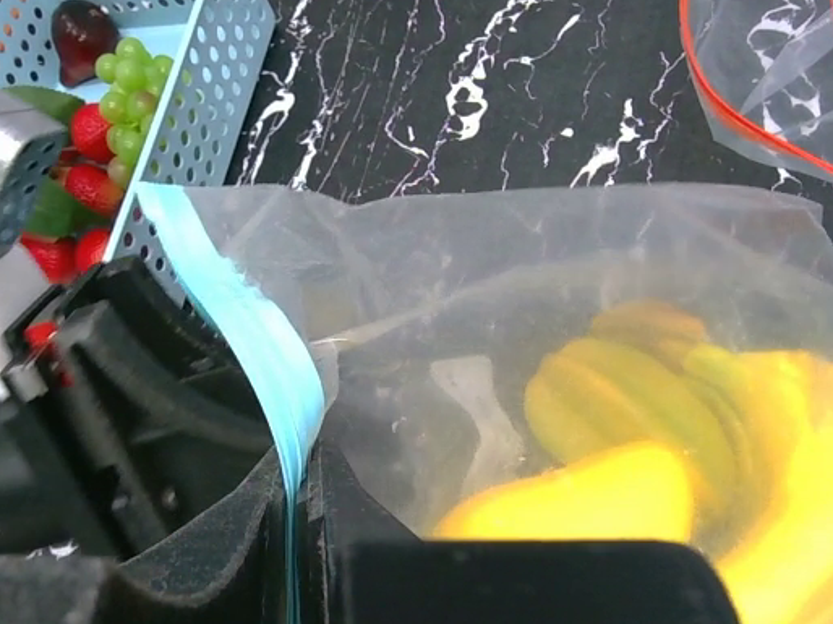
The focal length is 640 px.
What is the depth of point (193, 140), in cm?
38.1
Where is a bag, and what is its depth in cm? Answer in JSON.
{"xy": [767, 49], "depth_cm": 32.4}
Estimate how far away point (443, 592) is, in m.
0.04
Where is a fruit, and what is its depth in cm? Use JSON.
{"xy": [91, 127], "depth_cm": 38.3}
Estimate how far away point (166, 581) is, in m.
0.07
